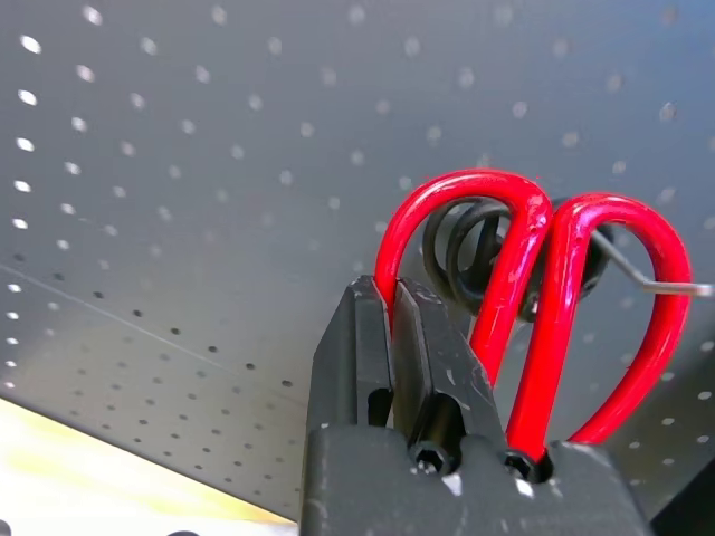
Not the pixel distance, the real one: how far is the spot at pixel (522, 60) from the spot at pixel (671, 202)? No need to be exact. I'd say 0.09 meters.
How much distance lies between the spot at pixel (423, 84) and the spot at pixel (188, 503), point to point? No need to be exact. About 0.32 meters, straight-line.
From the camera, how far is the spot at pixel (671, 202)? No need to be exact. 0.18 meters.
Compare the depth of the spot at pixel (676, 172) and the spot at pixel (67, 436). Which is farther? The farther one is the spot at pixel (67, 436).
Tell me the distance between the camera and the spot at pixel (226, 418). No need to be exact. The depth is 0.28 meters.
